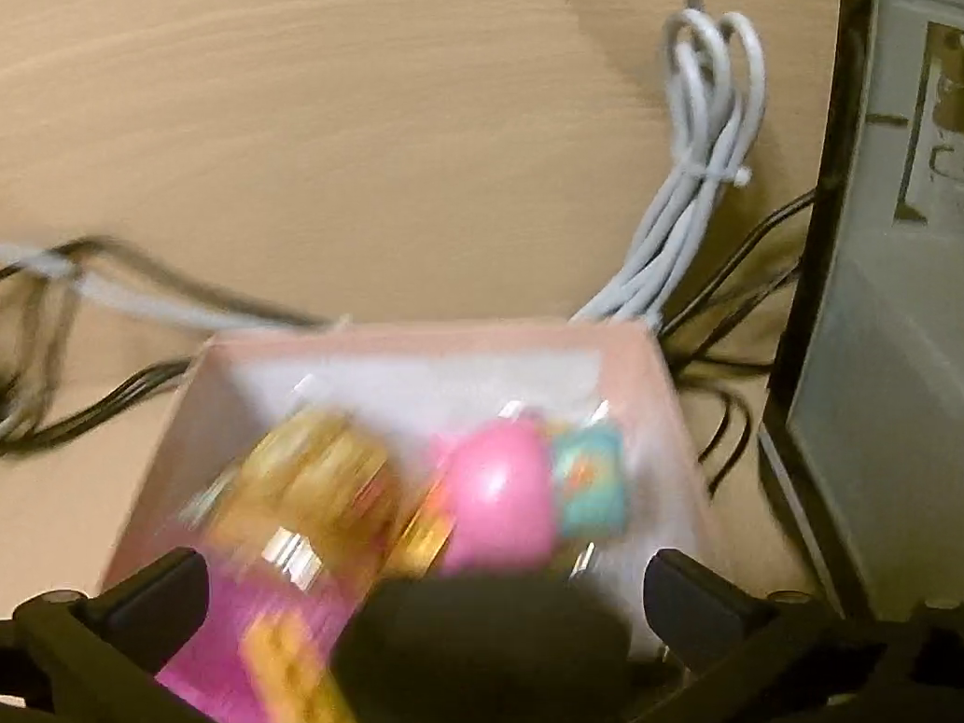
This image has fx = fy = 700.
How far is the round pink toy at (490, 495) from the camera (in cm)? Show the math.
Actual span ≈ 3.8 cm
Edges: (438, 499), (553, 491)
Span in the image = √((553 − 438)² + (499 − 491)²) = 115 px
Distance from the camera = focal length × actual span ÷ span in the image = 700 × 3.8 ÷ 115 = 23.1 cm
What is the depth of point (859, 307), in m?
0.214
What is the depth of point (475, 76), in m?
0.279
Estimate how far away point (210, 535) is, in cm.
22.3
